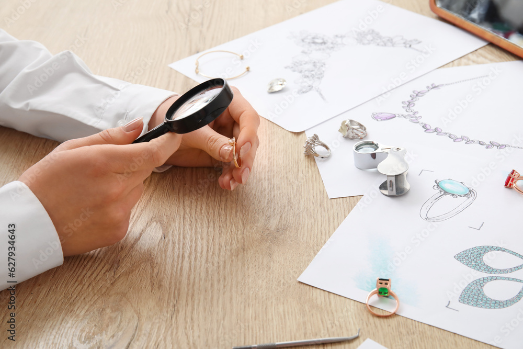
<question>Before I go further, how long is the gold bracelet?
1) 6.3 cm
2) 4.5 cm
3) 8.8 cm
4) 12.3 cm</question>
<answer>1) 6.3 cm</answer>
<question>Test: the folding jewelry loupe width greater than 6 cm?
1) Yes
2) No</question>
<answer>2) No</answer>
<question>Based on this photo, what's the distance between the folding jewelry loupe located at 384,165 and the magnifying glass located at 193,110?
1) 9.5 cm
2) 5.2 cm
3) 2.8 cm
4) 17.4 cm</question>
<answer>4) 17.4 cm</answer>
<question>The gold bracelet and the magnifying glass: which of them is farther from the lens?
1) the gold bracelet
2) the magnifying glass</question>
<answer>1) the gold bracelet</answer>
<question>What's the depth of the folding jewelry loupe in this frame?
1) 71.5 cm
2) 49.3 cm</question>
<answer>2) 49.3 cm</answer>
